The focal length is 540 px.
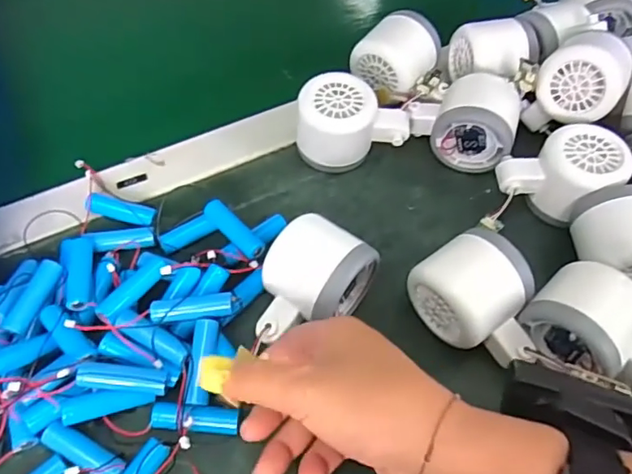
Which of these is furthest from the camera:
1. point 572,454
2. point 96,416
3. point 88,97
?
point 88,97

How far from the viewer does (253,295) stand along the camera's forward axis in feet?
1.132

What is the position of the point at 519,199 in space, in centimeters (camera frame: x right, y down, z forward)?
(15.4, -2.9, 40.5)

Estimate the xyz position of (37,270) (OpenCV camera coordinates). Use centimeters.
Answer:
(-17.7, 2.2, 34.2)

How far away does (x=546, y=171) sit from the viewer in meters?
0.372

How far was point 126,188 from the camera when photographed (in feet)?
1.324

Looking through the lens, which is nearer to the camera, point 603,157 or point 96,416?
point 96,416

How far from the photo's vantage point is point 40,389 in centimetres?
29.7

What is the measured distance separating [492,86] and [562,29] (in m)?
0.089

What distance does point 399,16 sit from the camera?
0.425 metres

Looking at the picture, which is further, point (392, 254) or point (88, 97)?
point (88, 97)

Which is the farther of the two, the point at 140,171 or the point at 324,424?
the point at 140,171

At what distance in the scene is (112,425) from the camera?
1.022 ft

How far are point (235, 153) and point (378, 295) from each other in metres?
0.161

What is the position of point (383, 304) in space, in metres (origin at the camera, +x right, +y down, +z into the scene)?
(0.046, 0.047, 0.372)

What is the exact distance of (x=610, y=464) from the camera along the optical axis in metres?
0.212

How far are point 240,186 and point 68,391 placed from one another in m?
0.187

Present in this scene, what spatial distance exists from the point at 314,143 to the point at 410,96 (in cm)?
9.1

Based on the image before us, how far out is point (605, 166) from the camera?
0.356 m

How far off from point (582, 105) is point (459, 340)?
0.204 meters

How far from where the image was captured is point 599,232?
13.36 inches

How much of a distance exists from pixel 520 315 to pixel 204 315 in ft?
0.627

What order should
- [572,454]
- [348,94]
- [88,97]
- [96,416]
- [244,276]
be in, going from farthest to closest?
[88,97], [348,94], [244,276], [96,416], [572,454]
